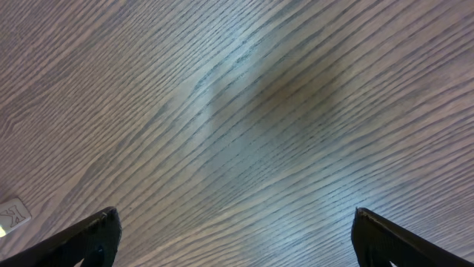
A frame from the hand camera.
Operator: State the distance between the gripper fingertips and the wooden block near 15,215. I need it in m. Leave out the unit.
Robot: 0.311
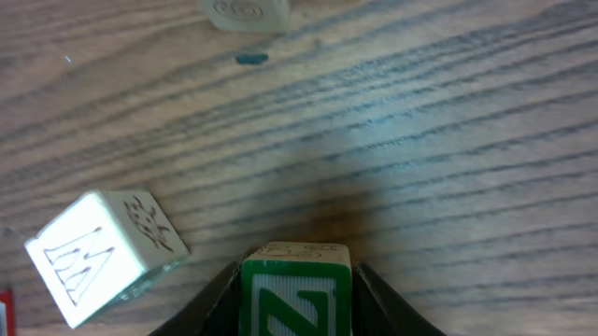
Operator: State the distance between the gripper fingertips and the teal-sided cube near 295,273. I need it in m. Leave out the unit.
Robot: 0.016
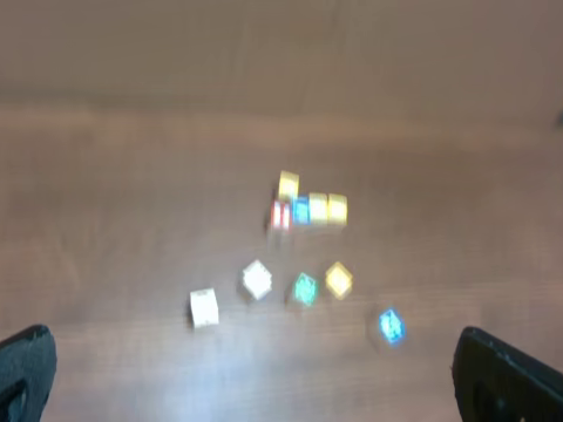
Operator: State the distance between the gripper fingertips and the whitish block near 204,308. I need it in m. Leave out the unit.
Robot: 0.379
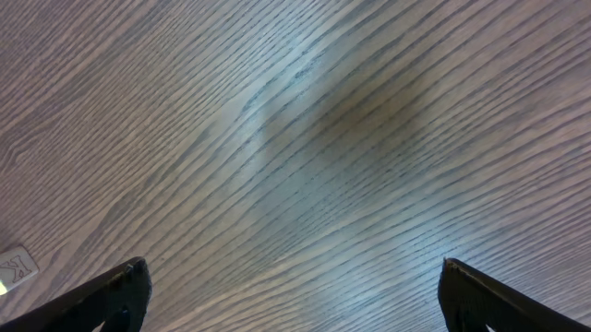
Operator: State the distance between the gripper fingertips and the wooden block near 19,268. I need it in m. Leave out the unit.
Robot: 0.311
